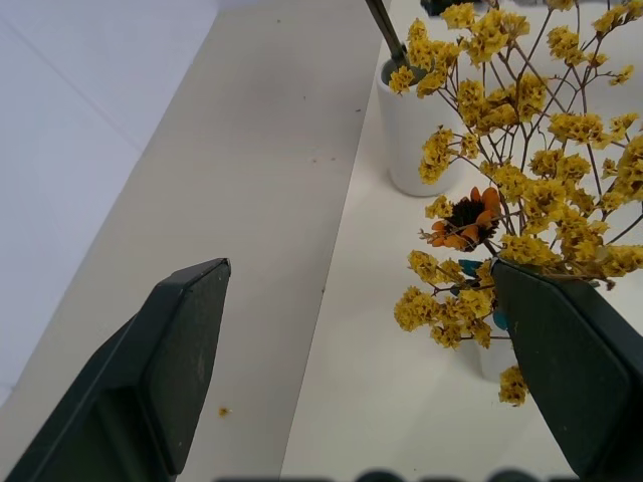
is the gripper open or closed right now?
the gripper is open.
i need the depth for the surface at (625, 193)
10.7 cm
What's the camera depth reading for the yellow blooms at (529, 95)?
13.1 cm
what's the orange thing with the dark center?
an orange flower
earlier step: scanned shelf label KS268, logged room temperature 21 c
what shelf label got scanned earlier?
the shelf label scanned earlier was KS268.
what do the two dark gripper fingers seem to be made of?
dark plastic or rubber
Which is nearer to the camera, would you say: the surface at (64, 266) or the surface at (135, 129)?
the surface at (64, 266)
